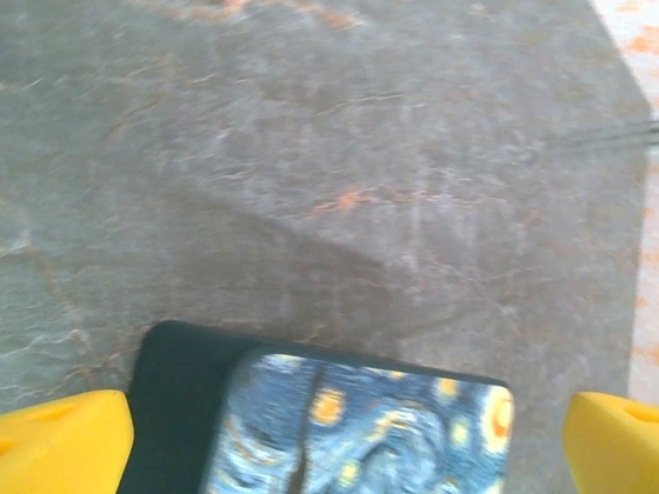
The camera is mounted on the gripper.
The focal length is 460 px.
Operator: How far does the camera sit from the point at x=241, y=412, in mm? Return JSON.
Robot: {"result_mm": 133}
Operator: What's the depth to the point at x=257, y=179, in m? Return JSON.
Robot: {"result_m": 0.223}
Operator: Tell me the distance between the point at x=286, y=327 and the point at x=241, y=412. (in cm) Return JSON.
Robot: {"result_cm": 10.4}
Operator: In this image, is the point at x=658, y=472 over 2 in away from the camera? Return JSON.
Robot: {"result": true}
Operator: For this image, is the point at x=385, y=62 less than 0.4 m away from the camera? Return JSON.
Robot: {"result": true}
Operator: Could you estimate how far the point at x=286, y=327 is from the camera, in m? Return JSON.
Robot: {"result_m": 0.236}
